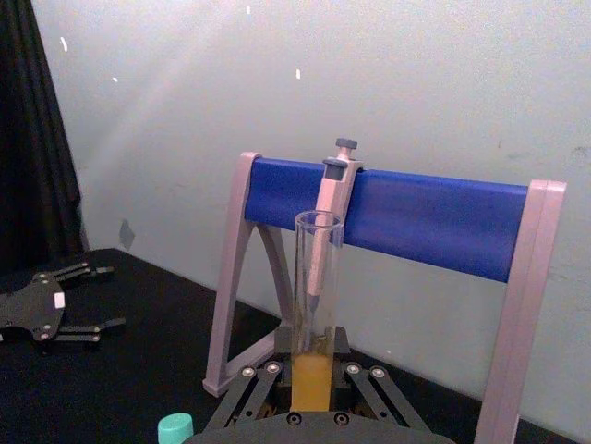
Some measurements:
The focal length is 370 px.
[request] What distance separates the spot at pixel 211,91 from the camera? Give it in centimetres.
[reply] Roughly 56.0 cm.
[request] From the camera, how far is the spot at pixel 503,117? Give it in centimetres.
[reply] Estimated at 33.8 cm.
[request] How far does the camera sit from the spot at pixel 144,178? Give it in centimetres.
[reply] Close to 72.8 cm.
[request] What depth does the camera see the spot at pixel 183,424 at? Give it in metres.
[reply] Depth: 0.232 m.
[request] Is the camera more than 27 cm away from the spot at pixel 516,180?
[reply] Yes.
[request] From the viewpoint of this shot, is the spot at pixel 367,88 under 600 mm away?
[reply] Yes.
